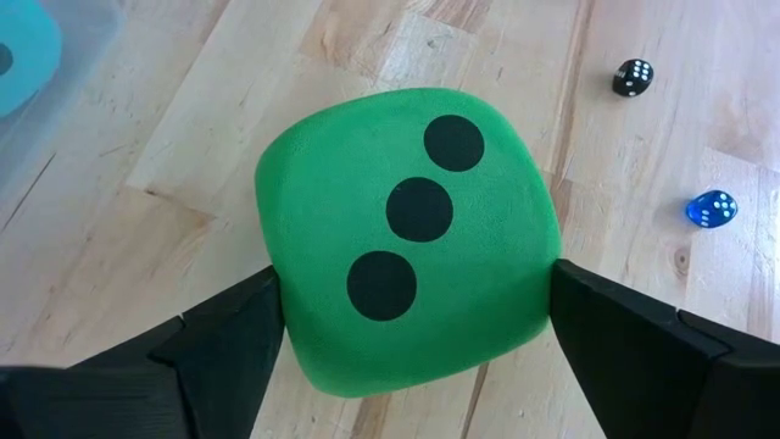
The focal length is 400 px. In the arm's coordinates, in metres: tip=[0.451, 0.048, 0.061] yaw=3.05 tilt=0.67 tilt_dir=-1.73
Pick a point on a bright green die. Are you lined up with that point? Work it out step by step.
Bright green die: at (410, 224)
Spot straight below the gripper: (426, 284)
Offset right in the image ≈ -0.005 m
Offset up in the image ≈ 0.014 m
Image right, in the arm's axes = (cos(yaw), sin(yaw)) = (cos(3.05), sin(3.05)) = (-0.996, 0.091)
Image up, in the arm's axes = (-sin(yaw), cos(yaw)) = (-0.091, -0.996)
Move = offset right × image right + offset up × image up = -0.005 × (-0.996, 0.091) + 0.014 × (-0.091, -0.996) = (0.004, -0.014) m
New position = tip + move = (0.451, 0.048) + (0.004, -0.014) = (0.455, 0.034) m
Distance to move = √(0.004² + (-0.014)²) = 0.015 m
Lined up (within 0.02 m)? 0.015 < 0.02, so yes
